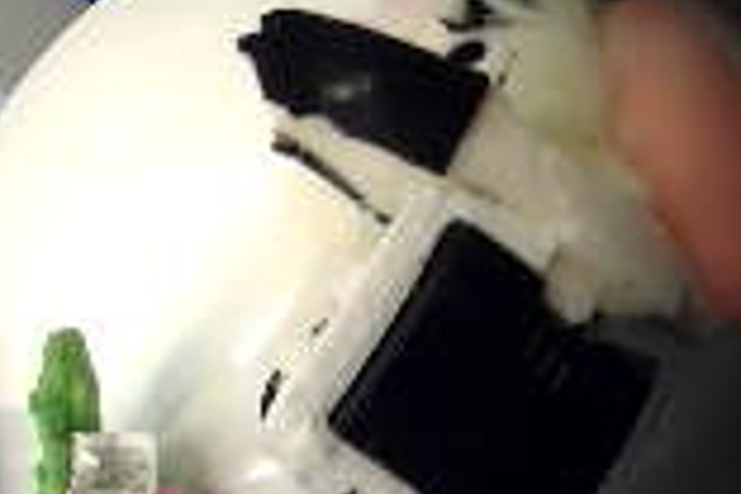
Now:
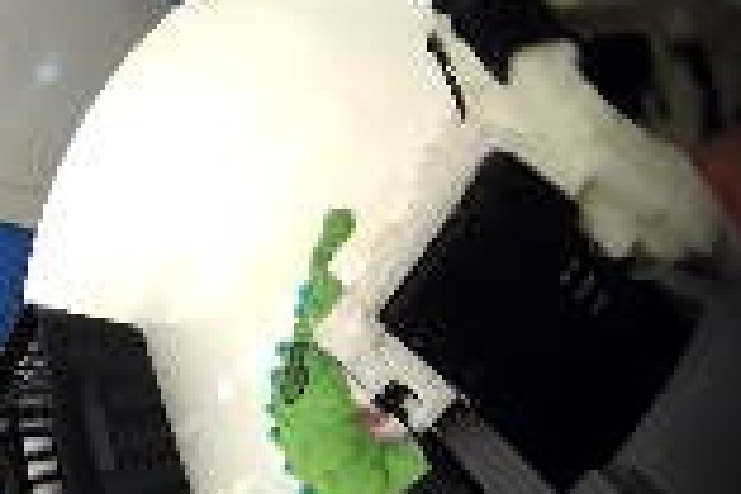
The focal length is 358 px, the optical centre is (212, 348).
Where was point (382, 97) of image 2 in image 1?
[205, 130]
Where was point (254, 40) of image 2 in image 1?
[102, 70]
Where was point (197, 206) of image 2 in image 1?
[21, 279]
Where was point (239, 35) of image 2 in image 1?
[93, 66]
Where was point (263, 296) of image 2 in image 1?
hidden
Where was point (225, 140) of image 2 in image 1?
[52, 197]
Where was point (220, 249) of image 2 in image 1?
[32, 337]
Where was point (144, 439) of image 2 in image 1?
out of view
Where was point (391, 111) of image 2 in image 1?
[212, 150]
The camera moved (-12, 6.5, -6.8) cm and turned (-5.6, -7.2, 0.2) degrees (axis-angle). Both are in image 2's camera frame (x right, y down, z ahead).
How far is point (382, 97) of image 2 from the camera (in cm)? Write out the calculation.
Same point in image 1: (205, 130)
Lens distortion: too large to triangulate
Depth ≈ 23.7 cm
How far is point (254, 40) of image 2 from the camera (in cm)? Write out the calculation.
Same point in image 1: (102, 70)
Lens distortion: too large to triangulate
Depth ≈ 33.3 cm
